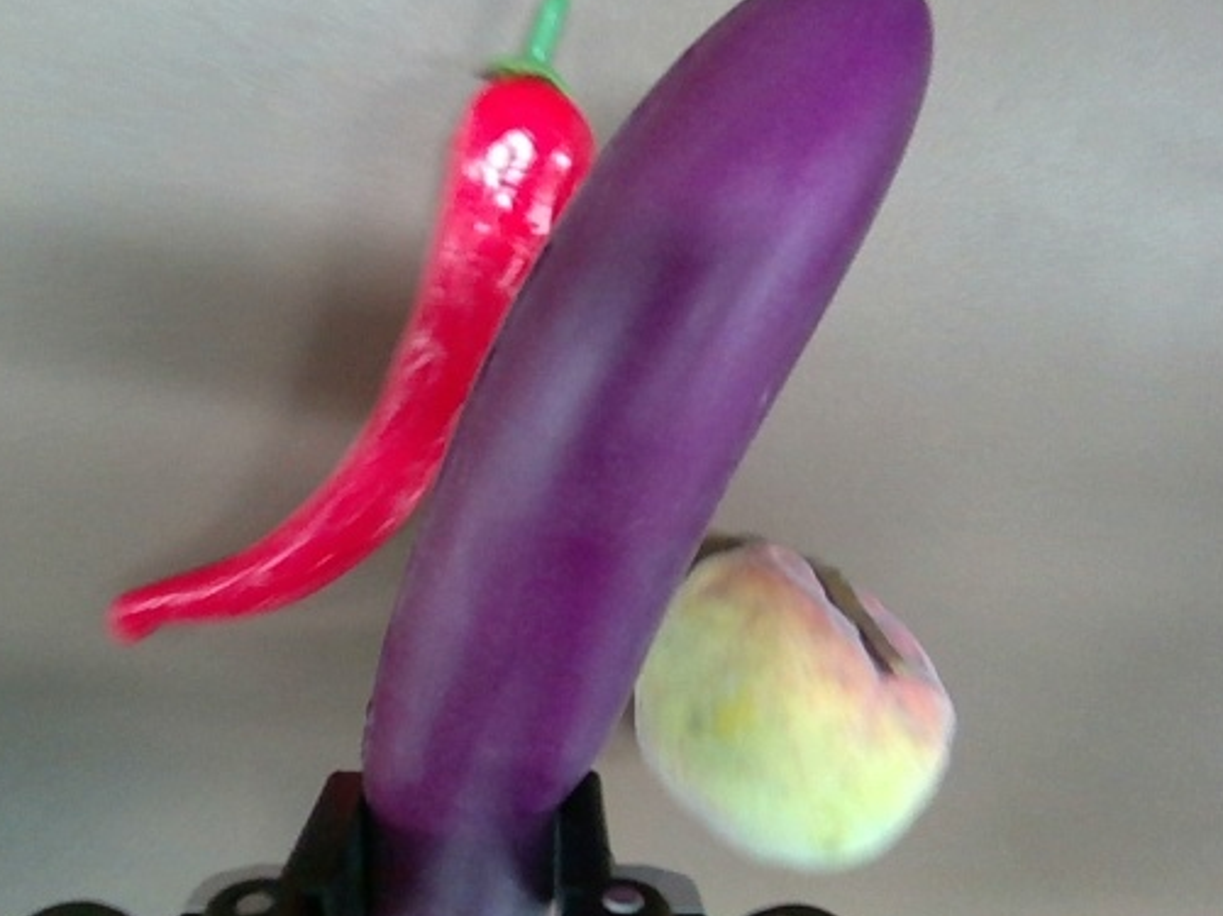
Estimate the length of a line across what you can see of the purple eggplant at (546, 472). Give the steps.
Physical span ≈ 3.6 cm
Opposite edges: (457, 432), (697, 540)
Apparent span = √((697 - 457)² + (540 - 432)²) = 263 px
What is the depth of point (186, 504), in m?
0.221
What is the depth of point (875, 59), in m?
0.110
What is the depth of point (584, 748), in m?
0.138
